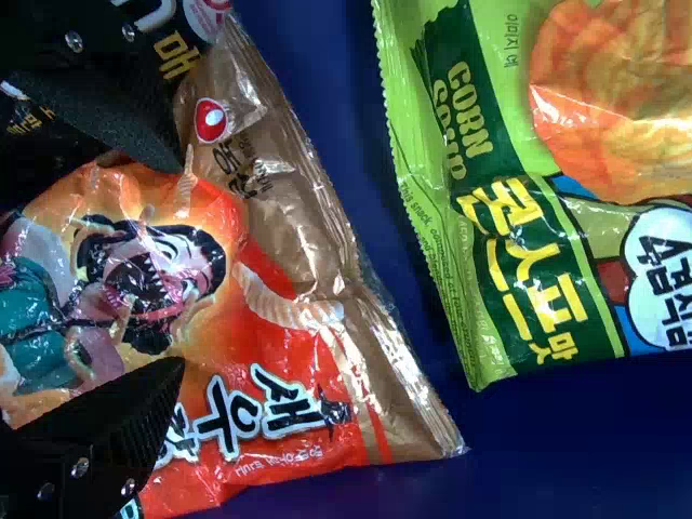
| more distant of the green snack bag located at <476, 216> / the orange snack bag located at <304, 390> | The orange snack bag |
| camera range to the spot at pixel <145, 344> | 0.15 meters |
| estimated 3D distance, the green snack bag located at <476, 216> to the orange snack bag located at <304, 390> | 0.08 meters |
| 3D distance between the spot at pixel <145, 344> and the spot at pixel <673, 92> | 0.17 meters |
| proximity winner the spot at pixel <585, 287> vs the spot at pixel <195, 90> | The spot at pixel <585, 287> |
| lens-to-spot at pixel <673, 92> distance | 0.10 meters |
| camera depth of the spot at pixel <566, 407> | 0.16 meters |
